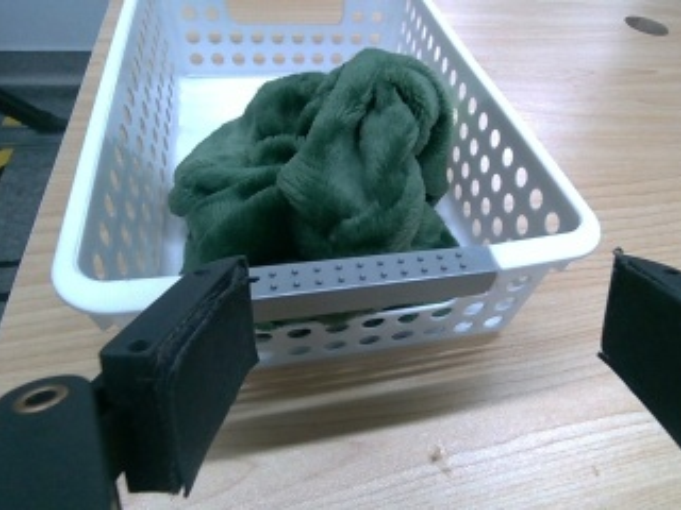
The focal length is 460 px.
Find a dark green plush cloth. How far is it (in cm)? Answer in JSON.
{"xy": [309, 183], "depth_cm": 15.3}
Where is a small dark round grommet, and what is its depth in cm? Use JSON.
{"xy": [641, 24], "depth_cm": 51.8}
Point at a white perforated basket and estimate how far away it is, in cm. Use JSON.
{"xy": [190, 60], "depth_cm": 31.8}
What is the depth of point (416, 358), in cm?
20.3
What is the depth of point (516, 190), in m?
0.203
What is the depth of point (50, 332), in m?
0.190
